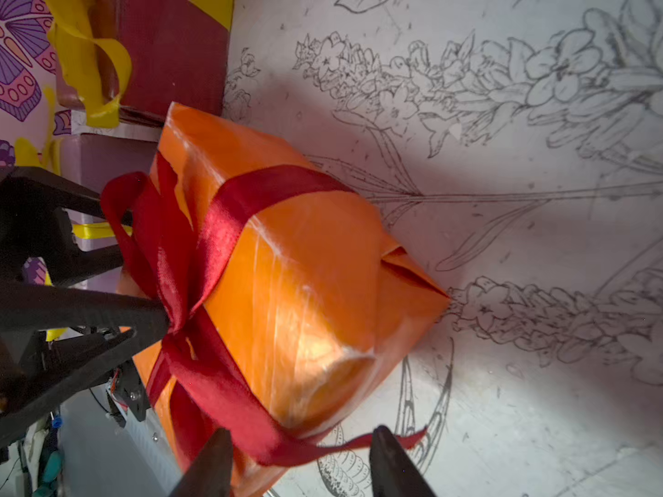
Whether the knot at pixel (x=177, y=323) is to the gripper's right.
No.
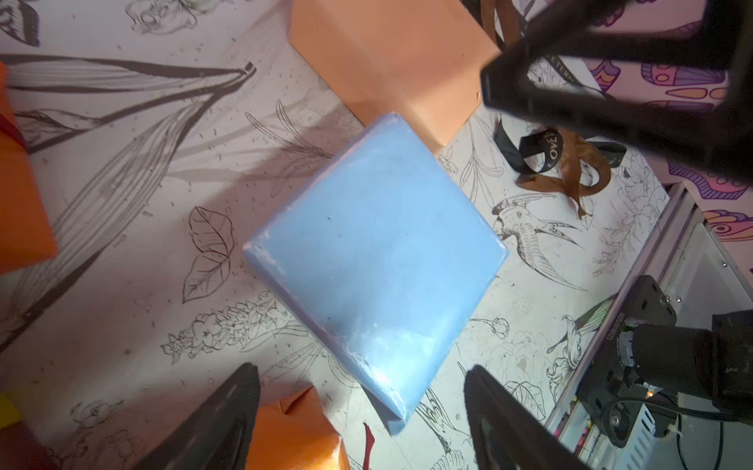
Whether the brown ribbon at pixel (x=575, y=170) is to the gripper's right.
Yes.
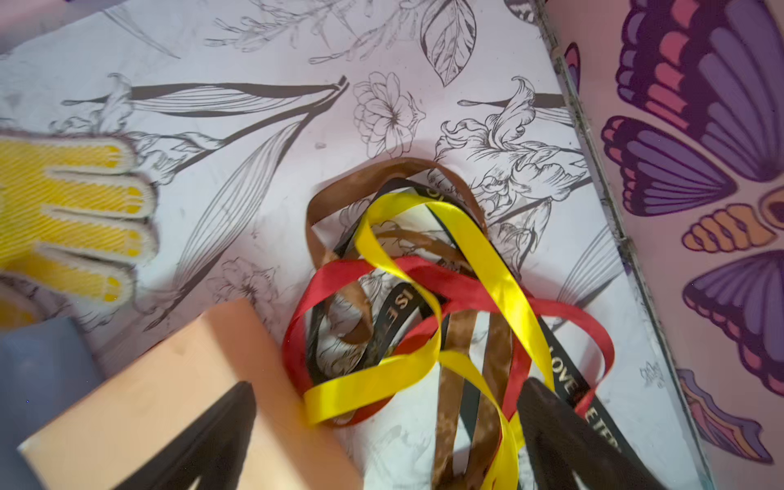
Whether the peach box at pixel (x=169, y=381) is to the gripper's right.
No.
